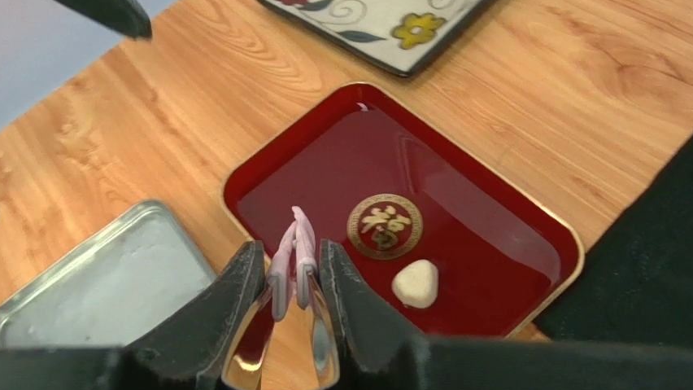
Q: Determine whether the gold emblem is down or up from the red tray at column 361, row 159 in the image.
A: down
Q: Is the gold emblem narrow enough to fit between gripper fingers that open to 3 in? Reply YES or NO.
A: YES
